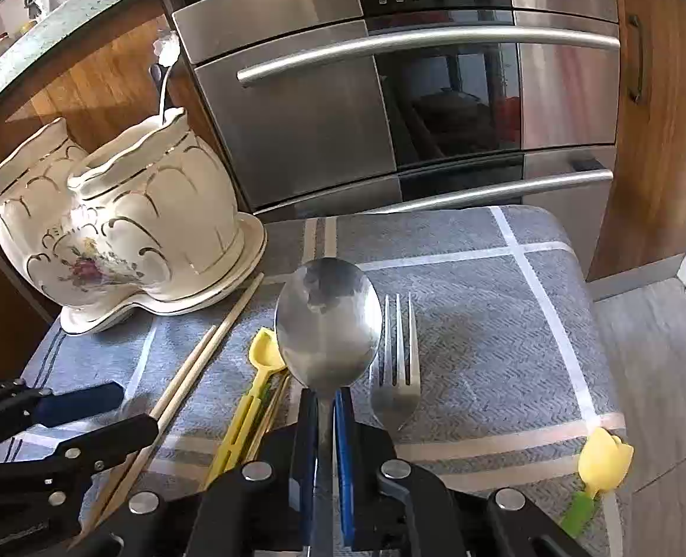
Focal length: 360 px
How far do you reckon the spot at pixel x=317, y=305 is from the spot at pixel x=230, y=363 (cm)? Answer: They're about 8.3 cm apart.
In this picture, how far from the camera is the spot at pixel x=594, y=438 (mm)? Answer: That's 113 mm.
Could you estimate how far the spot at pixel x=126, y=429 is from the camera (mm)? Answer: I'd estimate 137 mm.
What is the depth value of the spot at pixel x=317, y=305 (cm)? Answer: Maybe 13.7 cm.
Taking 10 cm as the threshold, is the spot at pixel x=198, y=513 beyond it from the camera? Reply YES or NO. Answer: NO.
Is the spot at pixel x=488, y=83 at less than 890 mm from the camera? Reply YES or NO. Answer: YES.
